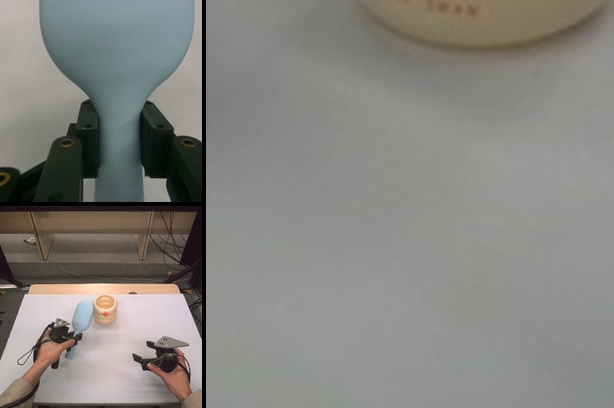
The point at (463, 175) lies at roughly 24 cm from the camera.
The point at (420, 90) lies at roughly 27 cm from the camera.
The point at (211, 282) lies at roughly 21 cm from the camera.
The point at (569, 87) lies at roughly 27 cm from the camera.
The point at (605, 146) lies at roughly 25 cm from the camera.
